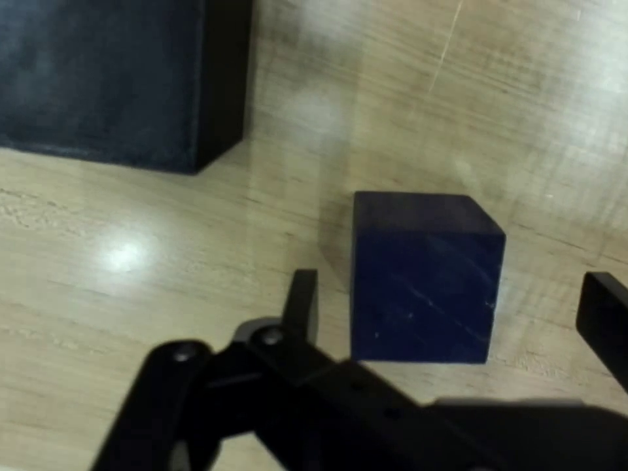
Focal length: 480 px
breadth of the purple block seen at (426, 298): 5.0 centimeters
